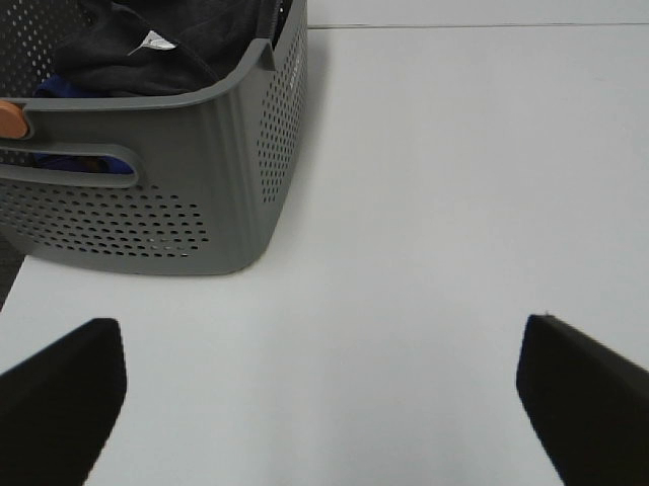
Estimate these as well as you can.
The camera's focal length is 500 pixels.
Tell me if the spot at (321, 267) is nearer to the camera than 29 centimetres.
Nope.
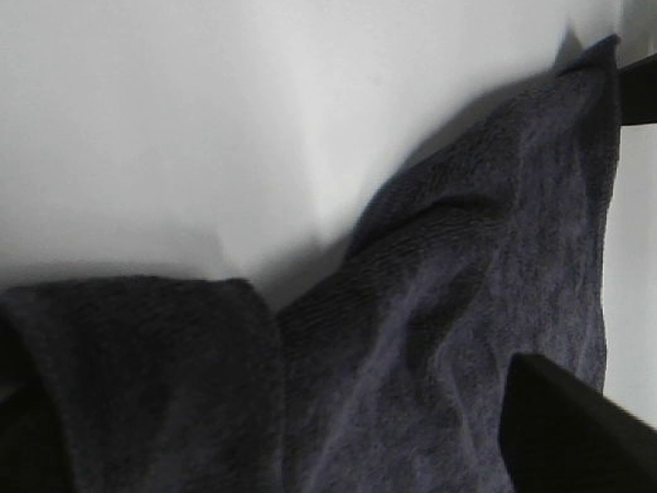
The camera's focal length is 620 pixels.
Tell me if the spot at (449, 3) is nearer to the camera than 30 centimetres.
Yep.
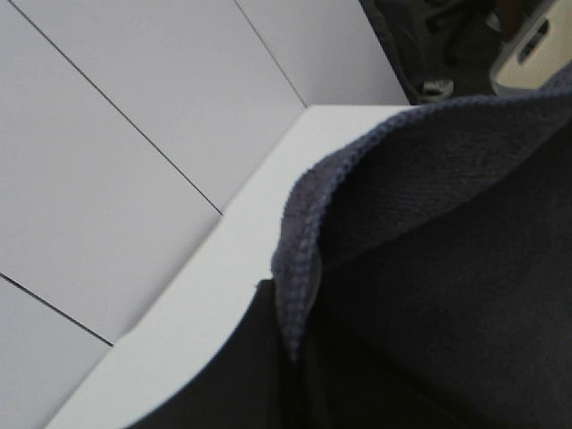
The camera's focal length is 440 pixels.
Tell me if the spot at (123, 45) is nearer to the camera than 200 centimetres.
Yep.
